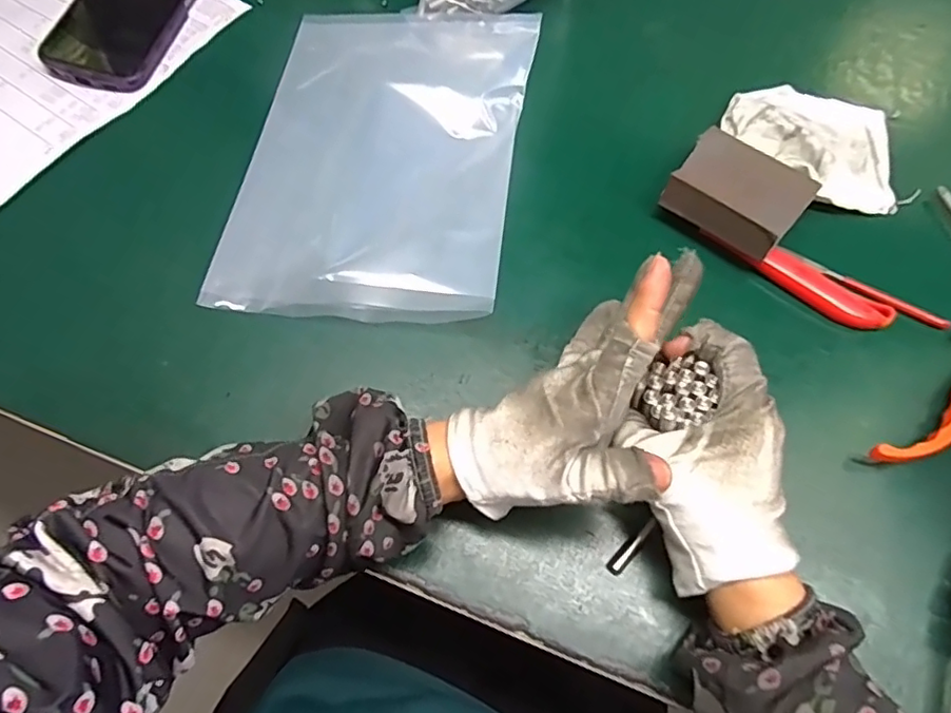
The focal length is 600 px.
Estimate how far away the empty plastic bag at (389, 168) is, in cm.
41.8
